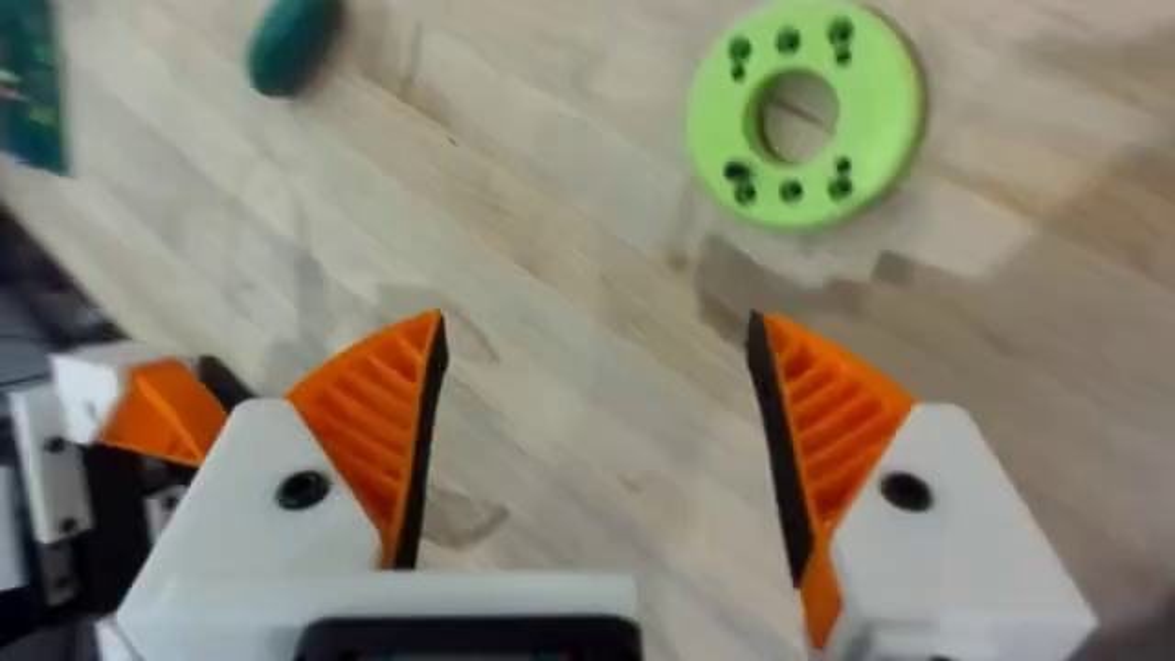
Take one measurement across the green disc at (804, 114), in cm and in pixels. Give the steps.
Physical span: about 9.1 cm
Opposite edges: (689, 114), (920, 114)
Apparent span = 920 - 689 = 231 px
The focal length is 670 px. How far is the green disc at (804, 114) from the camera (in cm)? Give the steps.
Distance = focal length * physical span / apparent span = 670 * 9.1 / 231 = 26.4 cm
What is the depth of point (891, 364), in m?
0.280
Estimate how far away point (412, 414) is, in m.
0.165
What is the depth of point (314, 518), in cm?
12.5
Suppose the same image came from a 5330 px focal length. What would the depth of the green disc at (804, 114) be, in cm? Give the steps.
Distance = focal length * physical span / apparent span = 5330 * 9.1 / 231 = 210.0 cm
